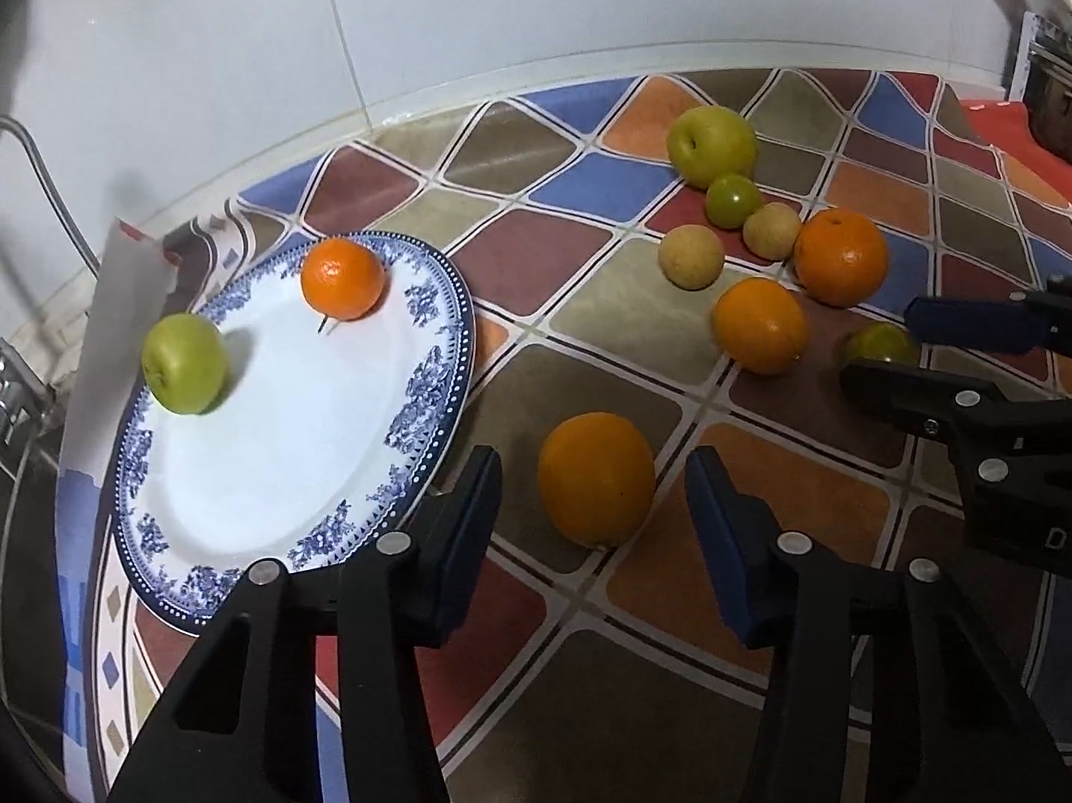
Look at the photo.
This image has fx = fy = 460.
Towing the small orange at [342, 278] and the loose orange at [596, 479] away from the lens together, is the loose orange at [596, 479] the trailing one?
yes
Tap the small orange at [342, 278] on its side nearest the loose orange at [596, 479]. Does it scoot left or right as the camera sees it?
left
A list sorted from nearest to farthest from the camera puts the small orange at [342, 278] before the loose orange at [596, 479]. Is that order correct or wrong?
wrong
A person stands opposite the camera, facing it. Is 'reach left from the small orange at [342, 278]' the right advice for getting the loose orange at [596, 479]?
yes
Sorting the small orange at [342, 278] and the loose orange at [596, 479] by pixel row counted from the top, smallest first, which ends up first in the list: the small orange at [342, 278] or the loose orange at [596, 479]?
the small orange
